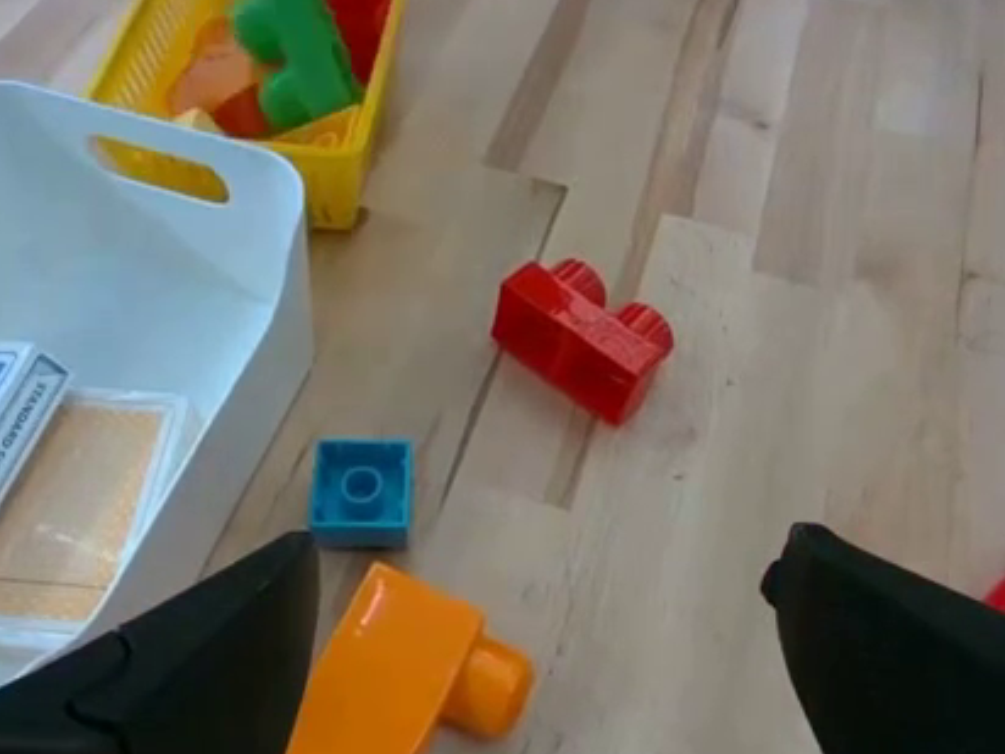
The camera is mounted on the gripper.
Along the horizontal axis of the image, is the red block seen at (x=579, y=342) left or right of the small blue block seen at (x=359, y=491)? Answer: right
left or right: which way does the red block seen at (x=579, y=342) go to reach the orange block seen at (x=396, y=691)? Answer: left
Looking from the small blue block seen at (x=359, y=491) in the image, is the red block seen at (x=579, y=342) up or down? Answer: up
I need the image direction: is the small blue block seen at (x=359, y=491) up or down from the orange block seen at (x=396, y=691) in this shot? Answer: up
Fingers open to 2.8 cm. Is the red block seen at (x=579, y=342) too wide for them? Answer: yep
With fingers that open to 8.2 cm, is the small blue block seen at (x=359, y=491) too wide for the gripper to close around it? Answer: nope
